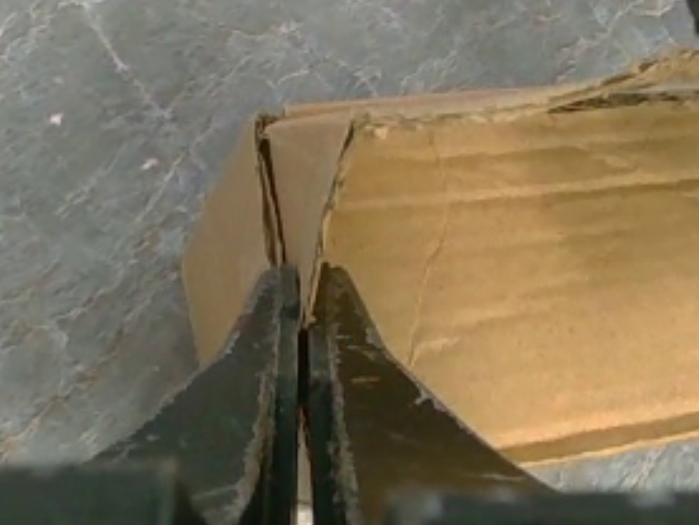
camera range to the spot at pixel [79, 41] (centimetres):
26
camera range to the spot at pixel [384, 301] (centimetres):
16
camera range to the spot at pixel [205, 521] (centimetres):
4
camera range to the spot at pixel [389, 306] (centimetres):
16
